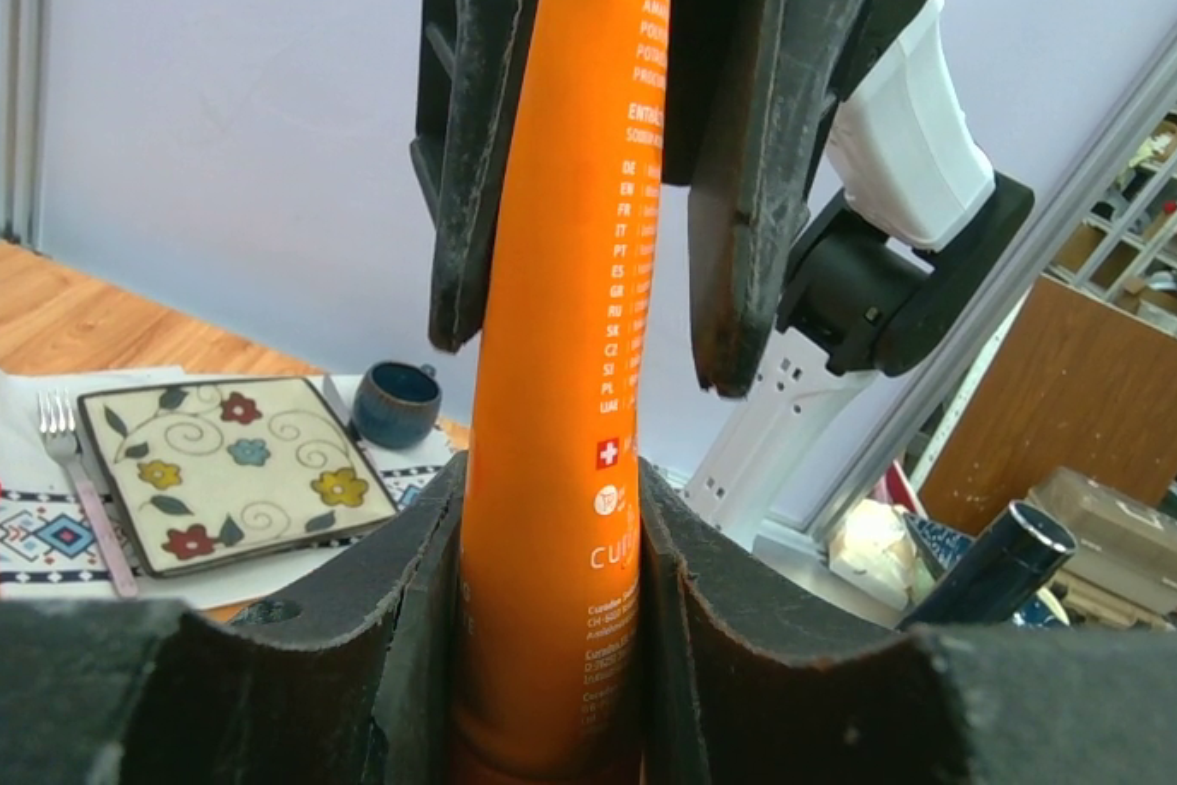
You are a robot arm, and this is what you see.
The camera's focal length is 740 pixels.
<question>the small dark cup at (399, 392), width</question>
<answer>8.5 centimeters</answer>
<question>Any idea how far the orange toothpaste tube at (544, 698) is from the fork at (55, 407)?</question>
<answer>67.0 centimeters</answer>
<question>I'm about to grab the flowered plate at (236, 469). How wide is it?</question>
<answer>20.5 centimeters</answer>
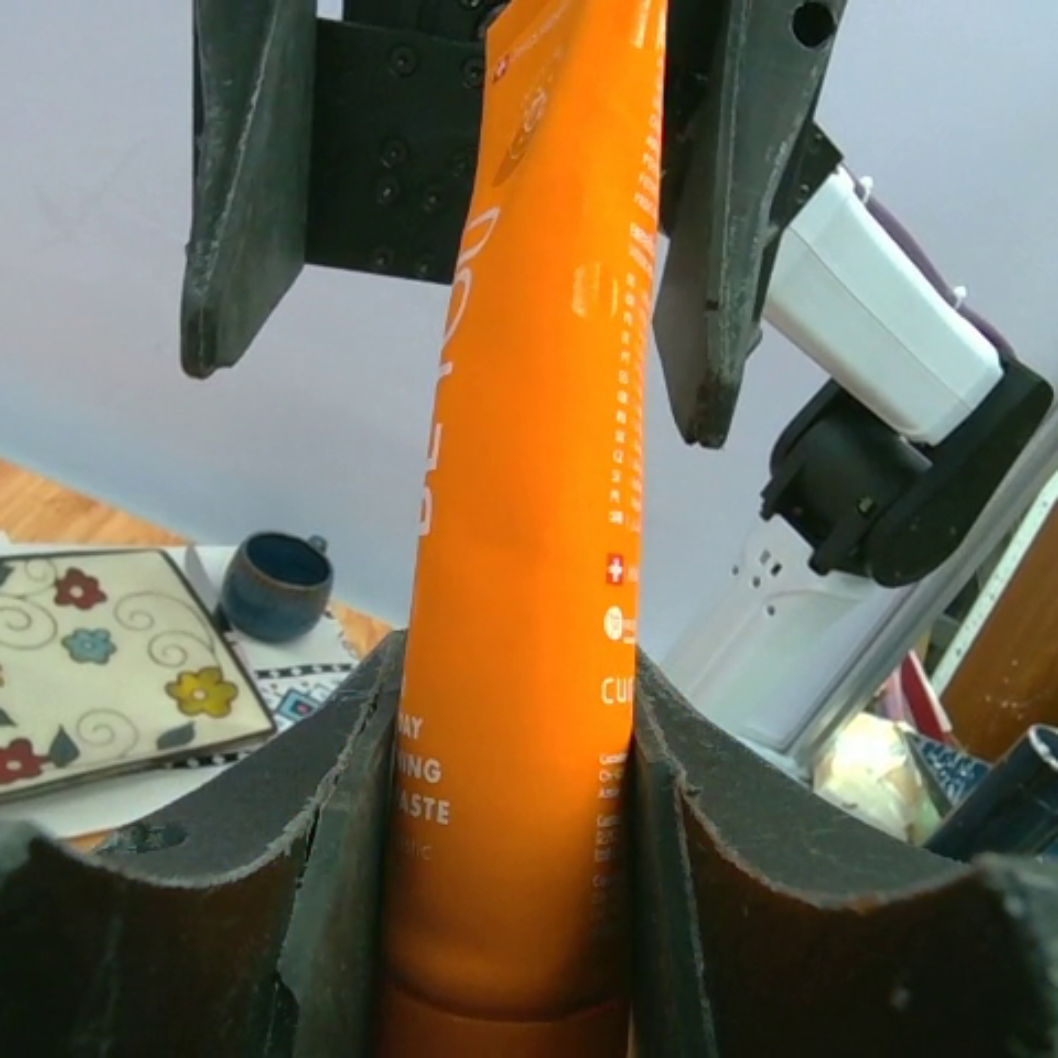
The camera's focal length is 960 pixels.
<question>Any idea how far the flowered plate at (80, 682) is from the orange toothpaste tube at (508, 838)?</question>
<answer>63.4 centimeters</answer>
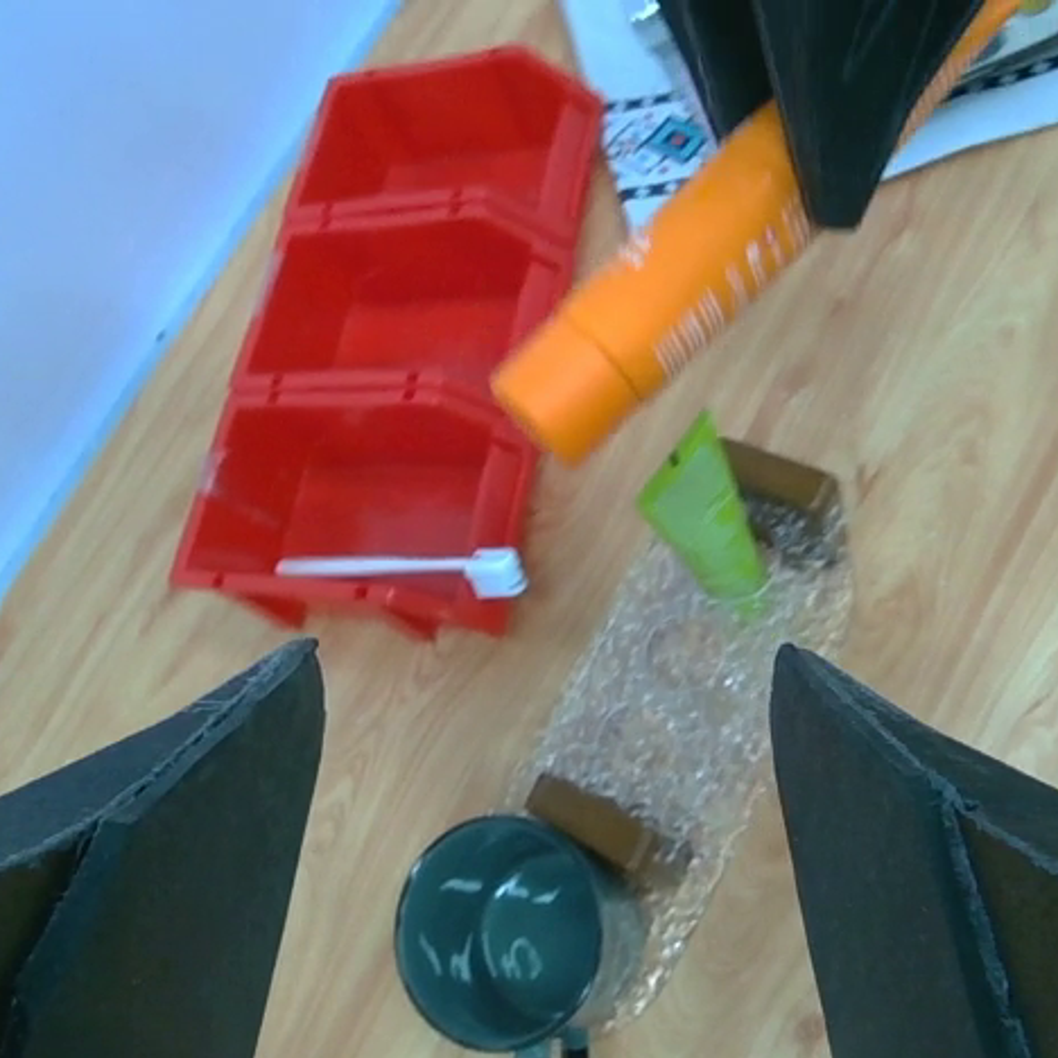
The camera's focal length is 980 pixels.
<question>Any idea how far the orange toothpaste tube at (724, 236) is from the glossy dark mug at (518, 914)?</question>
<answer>35.7 centimeters</answer>
